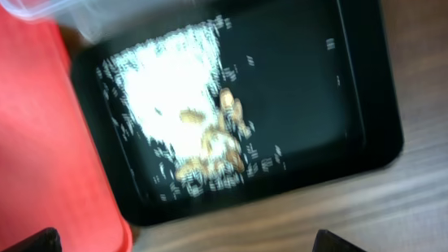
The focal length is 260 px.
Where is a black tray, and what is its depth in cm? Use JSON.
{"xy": [314, 92], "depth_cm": 25.9}
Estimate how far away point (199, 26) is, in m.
0.257
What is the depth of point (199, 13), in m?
0.250
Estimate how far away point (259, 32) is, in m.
0.253
